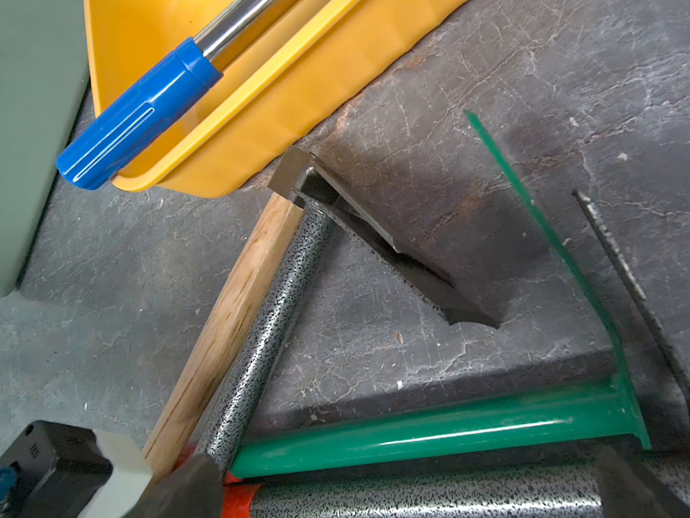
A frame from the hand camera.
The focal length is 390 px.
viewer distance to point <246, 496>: 239 mm
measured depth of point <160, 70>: 249 mm
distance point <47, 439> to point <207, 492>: 119 mm
